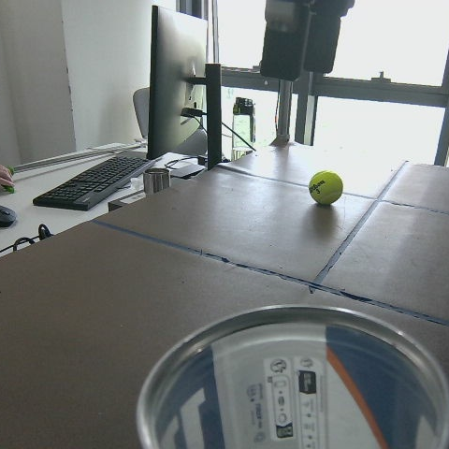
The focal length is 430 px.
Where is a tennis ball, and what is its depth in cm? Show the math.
Pixel: (325, 186)
Opposite edges: (325, 170), (325, 204)
Apparent size = 204 - 170 = 34 px
Real size ~ 6.6 cm
Depth = focal length * real size / apparent size = 430 * 6.6 / 34 = 83.5 cm
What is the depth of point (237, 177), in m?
1.011
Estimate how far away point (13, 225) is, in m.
0.923
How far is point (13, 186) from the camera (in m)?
1.142
